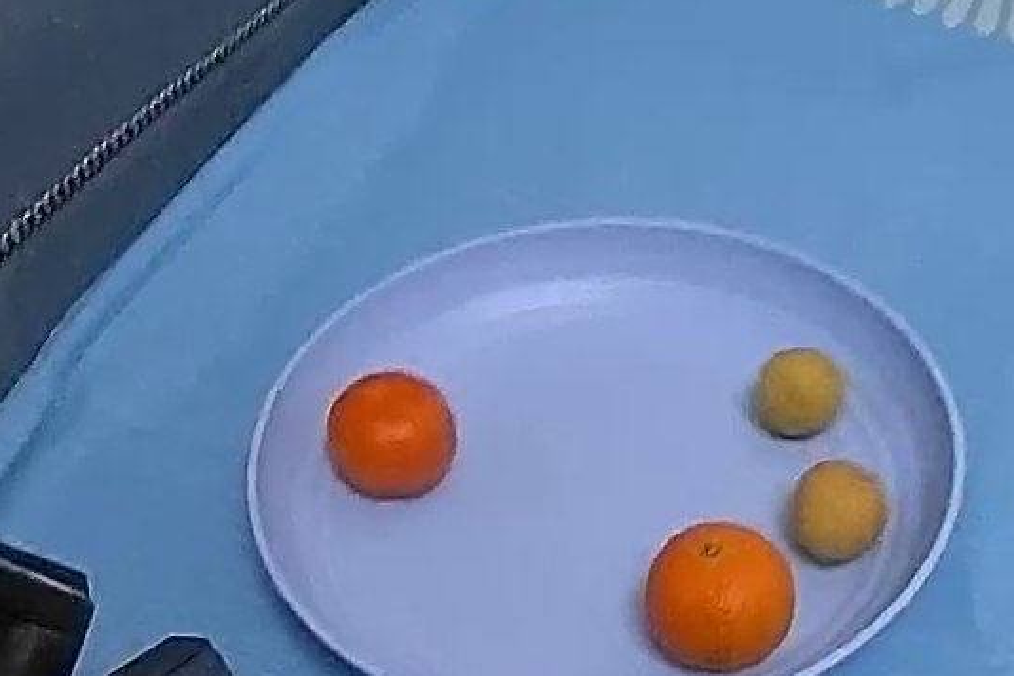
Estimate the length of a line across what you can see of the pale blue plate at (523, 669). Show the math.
True size ≈ 19.9 cm
Edges: (249, 480), (963, 480)
Size in pixels = 963 - 249 = 714 px
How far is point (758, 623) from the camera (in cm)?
34.7
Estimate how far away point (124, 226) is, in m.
0.50
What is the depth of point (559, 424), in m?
0.43
